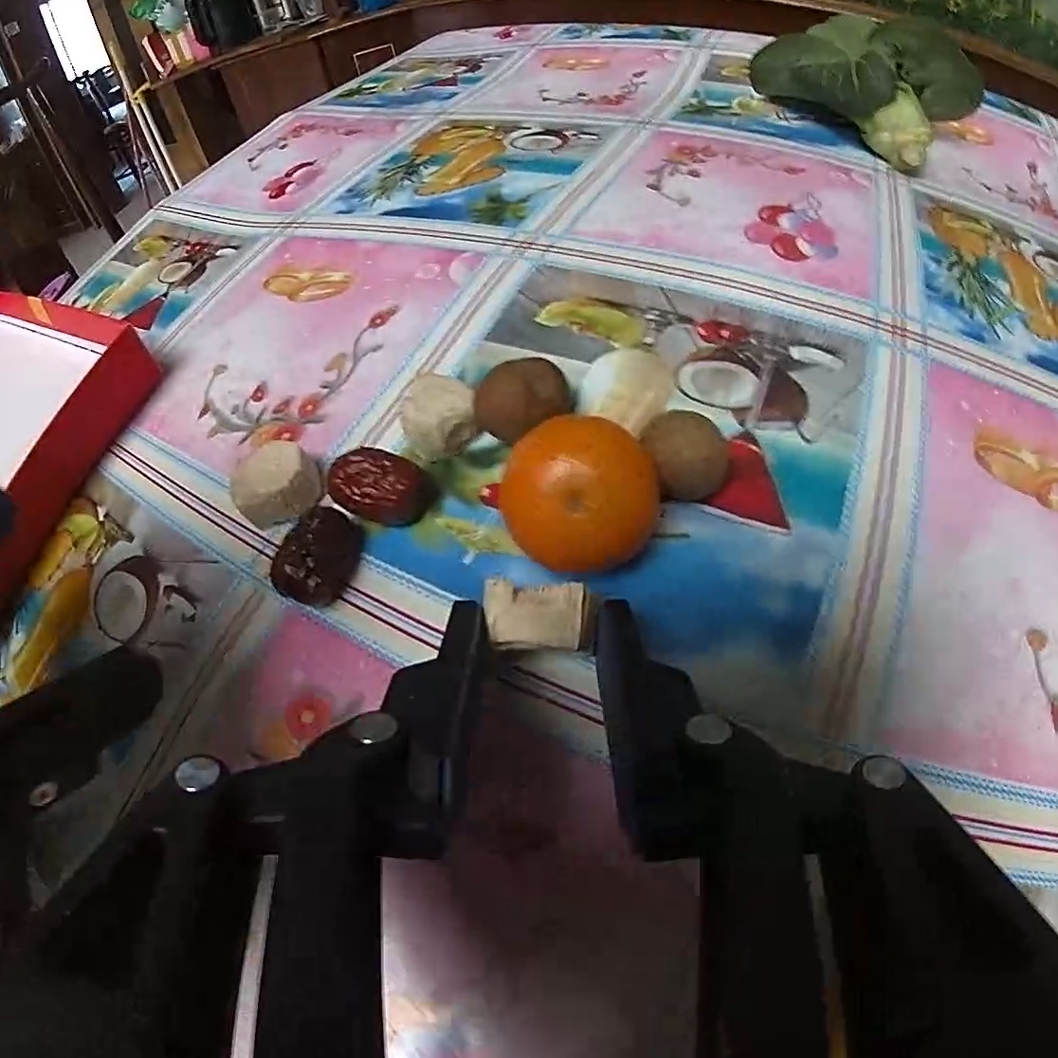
Prompt: Tell me the width of the orange near (576,484) in the real world.
Response: 3.4 centimeters

Prompt: Which lies at the greater depth: the dark brown round fruit near (519,394) or the red-rimmed white tray near (60,373)?
Response: The red-rimmed white tray

Prompt: How far off is the red-rimmed white tray near (60,373) from the dark brown round fruit near (519,394)?
Response: 24.1 centimeters

